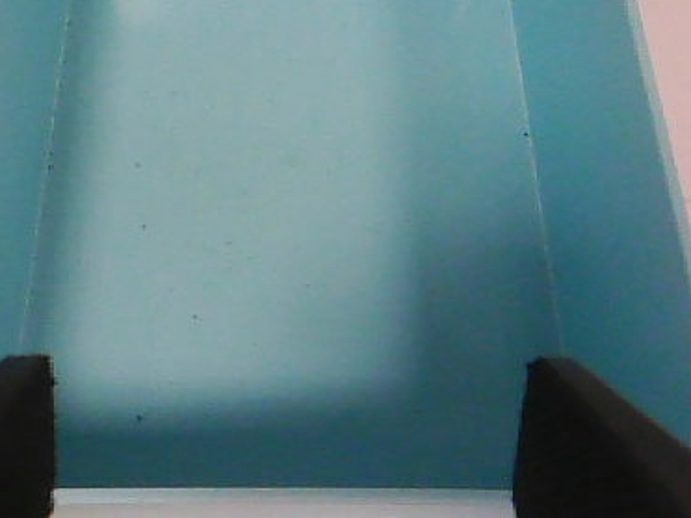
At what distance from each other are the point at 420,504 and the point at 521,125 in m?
0.220

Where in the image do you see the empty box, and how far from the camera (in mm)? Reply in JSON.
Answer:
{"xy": [292, 207], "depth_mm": 389}

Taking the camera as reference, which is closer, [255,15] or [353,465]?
[353,465]

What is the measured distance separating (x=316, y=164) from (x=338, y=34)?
0.073 meters

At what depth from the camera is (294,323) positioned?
1.209ft

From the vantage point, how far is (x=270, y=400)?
13.98 inches

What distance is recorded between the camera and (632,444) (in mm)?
94

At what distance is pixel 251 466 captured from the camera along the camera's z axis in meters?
0.345

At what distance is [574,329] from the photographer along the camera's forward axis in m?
0.368

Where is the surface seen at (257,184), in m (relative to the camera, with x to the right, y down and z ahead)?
(-0.038, -0.032, 0.392)

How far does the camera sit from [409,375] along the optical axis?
0.366m

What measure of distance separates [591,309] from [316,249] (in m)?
0.110

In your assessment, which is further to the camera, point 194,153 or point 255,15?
point 255,15

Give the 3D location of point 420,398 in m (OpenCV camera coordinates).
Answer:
(0.029, 0.054, 0.363)

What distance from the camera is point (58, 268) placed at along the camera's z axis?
36.8 centimetres

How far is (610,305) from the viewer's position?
0.338m

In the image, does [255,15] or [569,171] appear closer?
[569,171]

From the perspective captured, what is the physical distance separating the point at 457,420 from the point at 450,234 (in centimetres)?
7.9
